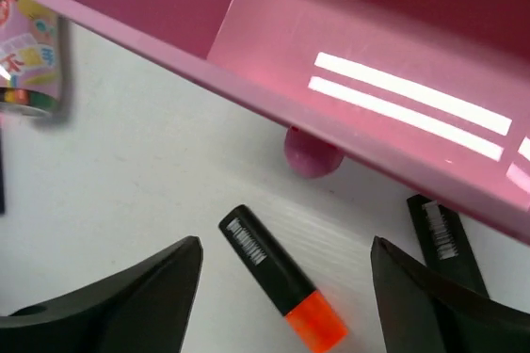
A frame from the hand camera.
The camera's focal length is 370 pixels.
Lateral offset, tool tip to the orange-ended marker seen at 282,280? 5 millimetres to the left
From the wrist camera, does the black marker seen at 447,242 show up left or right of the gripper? right
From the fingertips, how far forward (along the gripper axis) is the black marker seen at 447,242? approx. 30 millimetres
